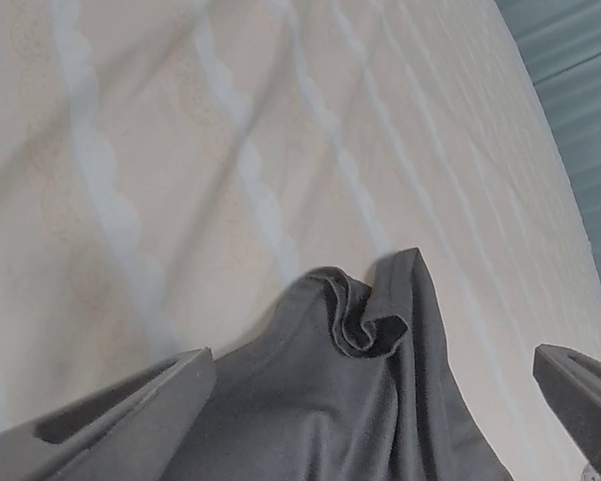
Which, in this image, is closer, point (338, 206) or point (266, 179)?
point (266, 179)

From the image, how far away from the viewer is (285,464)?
0.161m

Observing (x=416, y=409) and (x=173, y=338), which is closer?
(x=173, y=338)

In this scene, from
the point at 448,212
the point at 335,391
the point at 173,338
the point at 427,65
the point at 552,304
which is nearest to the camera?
the point at 173,338

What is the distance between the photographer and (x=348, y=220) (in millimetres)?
223

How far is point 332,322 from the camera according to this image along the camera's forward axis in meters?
0.197

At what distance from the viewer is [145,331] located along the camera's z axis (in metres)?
0.139

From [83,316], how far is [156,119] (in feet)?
0.292

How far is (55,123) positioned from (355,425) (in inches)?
8.18

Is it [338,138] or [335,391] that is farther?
[338,138]

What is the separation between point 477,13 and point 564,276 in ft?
2.079

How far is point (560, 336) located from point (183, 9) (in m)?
0.651

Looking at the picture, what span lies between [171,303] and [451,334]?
8.76 inches

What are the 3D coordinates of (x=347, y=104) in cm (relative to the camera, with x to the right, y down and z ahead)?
(3.3, -10.0, 24.4)

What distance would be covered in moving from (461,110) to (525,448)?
0.422 meters

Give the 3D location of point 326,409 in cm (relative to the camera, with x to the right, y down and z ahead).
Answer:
(1.1, 9.1, 18.2)

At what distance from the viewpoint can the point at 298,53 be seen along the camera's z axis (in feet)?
0.722

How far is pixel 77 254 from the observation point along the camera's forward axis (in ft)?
0.417

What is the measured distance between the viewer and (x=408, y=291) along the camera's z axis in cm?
21.4

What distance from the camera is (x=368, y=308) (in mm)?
197

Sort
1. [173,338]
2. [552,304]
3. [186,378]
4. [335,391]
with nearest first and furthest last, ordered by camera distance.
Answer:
1. [186,378]
2. [173,338]
3. [335,391]
4. [552,304]

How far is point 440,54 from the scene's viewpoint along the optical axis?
38.9cm

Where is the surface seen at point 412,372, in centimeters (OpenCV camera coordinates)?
(7.1, 9.0, 22.2)
